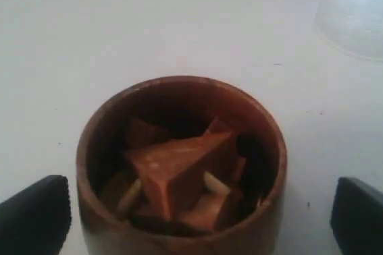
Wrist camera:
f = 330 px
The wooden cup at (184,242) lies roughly 3 centimetres from the fingertips.
